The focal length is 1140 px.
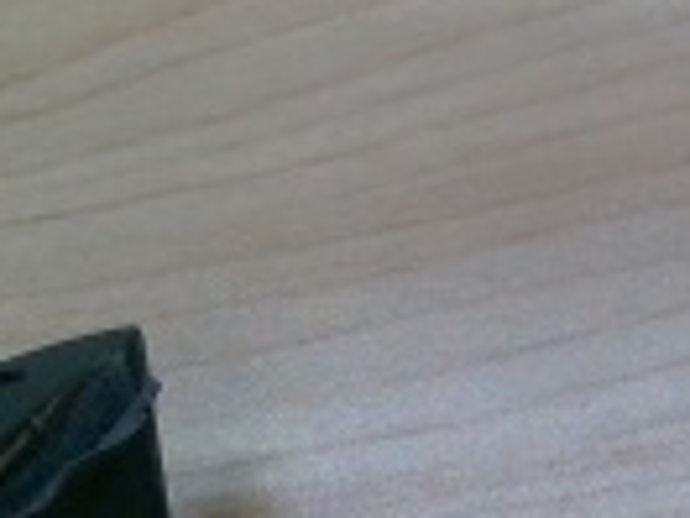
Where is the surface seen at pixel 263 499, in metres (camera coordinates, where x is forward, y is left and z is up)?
(0.103, 0.007, -0.021)

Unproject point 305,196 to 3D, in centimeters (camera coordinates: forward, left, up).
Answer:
(11.7, 0.3, 0.6)

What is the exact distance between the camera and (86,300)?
0.381ft

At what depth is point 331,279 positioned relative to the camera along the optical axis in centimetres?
11.2

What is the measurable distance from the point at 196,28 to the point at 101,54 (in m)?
0.01

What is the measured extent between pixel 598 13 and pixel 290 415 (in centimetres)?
5.3

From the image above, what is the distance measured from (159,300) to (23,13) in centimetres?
4.0

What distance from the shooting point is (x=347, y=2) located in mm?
127

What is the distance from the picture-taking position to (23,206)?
4.82 inches

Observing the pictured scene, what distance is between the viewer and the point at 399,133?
11.8 centimetres

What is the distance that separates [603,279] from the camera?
4.15 inches

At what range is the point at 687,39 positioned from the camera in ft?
0.38

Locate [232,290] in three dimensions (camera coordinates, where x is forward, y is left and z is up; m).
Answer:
(0.113, 0.010, -0.003)

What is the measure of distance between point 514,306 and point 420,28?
3.4 cm

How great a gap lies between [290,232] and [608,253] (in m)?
0.03

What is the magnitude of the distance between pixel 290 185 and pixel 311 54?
0.02 meters

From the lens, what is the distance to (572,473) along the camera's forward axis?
0.10 metres

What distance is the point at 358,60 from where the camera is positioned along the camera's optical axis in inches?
4.85
